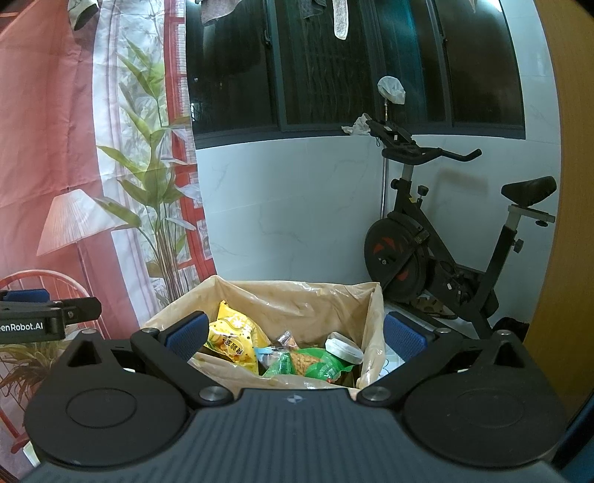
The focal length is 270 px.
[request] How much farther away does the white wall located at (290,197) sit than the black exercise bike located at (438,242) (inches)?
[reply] 10.1
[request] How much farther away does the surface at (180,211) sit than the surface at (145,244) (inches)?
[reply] 4.7
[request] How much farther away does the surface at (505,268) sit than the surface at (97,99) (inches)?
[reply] 21.9
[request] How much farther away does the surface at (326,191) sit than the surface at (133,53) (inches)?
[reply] 36.9
